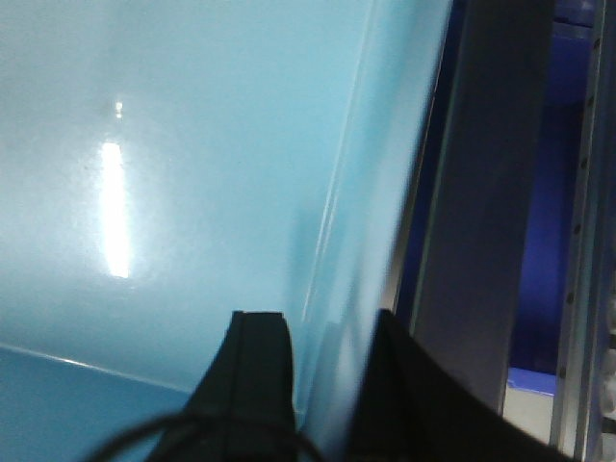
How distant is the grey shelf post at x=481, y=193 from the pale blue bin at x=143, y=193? 6.0 in
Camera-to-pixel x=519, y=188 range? 8.7 in
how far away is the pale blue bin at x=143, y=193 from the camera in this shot 8.2 in
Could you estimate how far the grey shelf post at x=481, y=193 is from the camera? 8.7 in
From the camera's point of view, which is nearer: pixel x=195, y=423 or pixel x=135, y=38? pixel x=195, y=423
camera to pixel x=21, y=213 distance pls 8.2 in
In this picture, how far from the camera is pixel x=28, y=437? 6.5 in
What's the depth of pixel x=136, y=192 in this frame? 8.2 in
